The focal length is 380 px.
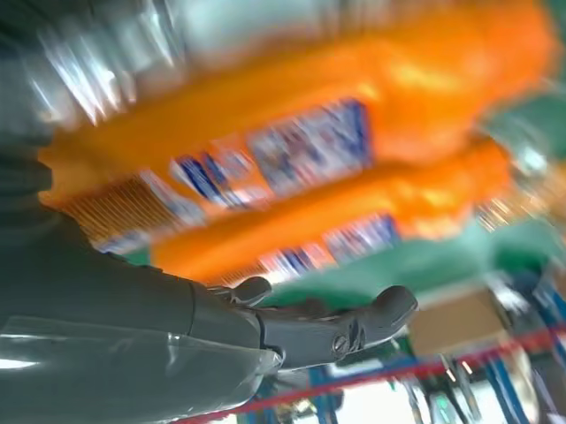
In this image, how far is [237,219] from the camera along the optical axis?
27.0cm

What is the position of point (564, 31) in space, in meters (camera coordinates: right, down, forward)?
(0.171, -0.110, 0.217)

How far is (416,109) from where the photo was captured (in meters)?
0.162

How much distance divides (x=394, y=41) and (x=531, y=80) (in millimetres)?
74

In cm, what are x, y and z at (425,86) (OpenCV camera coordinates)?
(6.0, -5.3, 15.5)

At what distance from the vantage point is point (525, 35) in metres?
0.155

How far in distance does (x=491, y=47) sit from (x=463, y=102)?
0.93 inches

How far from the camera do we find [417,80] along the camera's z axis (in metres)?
0.154

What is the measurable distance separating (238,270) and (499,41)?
211mm

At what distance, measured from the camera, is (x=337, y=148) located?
0.580 ft

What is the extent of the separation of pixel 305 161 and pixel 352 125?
27mm

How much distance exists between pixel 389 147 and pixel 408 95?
0.030m

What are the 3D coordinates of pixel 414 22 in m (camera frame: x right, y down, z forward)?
(0.053, -0.076, 0.149)

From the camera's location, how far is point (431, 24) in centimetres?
14.8

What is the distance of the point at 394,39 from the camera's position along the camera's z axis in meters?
0.148

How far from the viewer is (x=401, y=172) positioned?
0.251 meters

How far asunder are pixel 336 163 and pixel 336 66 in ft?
0.163

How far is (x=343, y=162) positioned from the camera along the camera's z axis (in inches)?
7.34
